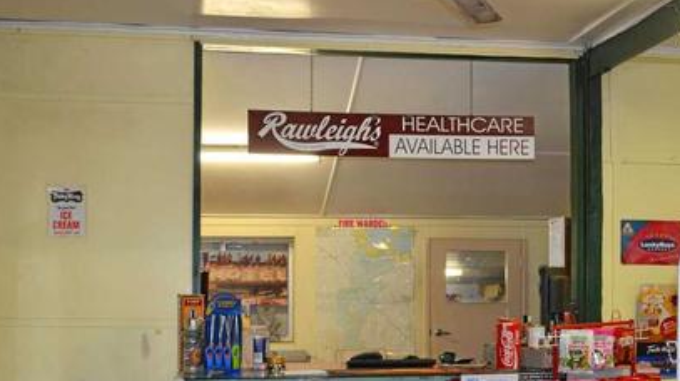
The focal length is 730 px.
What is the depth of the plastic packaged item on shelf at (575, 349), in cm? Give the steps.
Edge pixels: (575, 328), (575, 370)
Actual span: about 24.4 cm
Span in the image = 370 - 328 = 42 px
Distance from the camera = focal length * actual span / span in the image = 730 * 24.4 / 42 = 424.1 cm
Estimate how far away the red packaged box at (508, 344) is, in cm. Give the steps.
Edge pixels: (508, 318), (507, 370)
Actual span: about 31.0 cm
Span in the image = sqrt((508 - 507)^2 + (370 - 318)^2) = 52 px
Distance from the camera = focal length * actual span / span in the image = 730 * 31.0 / 52 = 435.2 cm
